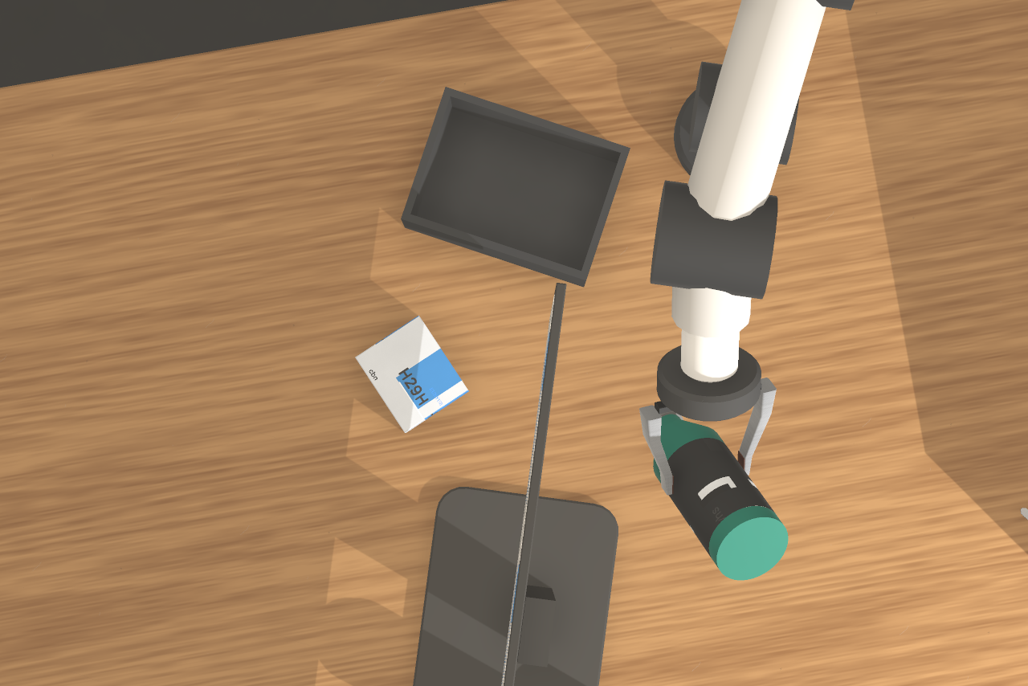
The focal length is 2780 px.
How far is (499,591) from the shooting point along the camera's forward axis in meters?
2.56

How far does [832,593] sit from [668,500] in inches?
6.85

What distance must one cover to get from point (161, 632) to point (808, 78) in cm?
79.3

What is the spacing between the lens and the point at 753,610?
8.439ft

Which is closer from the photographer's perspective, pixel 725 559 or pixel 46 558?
pixel 725 559

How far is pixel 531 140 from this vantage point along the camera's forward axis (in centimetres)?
259.1

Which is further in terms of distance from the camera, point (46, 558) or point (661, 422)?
point (46, 558)

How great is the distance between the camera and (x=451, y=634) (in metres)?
2.56

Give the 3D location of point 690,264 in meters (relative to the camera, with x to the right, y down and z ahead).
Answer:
(0.132, -0.059, 2.081)

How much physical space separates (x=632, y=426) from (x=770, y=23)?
639 millimetres

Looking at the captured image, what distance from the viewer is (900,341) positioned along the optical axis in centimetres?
258.4

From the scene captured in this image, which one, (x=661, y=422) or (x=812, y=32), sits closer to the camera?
(x=812, y=32)

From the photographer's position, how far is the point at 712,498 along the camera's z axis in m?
2.19

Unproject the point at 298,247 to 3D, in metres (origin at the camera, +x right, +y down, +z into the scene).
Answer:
(-0.201, -0.089, 2.590)

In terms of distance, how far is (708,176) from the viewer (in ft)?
6.80

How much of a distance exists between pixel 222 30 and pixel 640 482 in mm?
920

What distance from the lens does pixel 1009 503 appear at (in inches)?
101.45
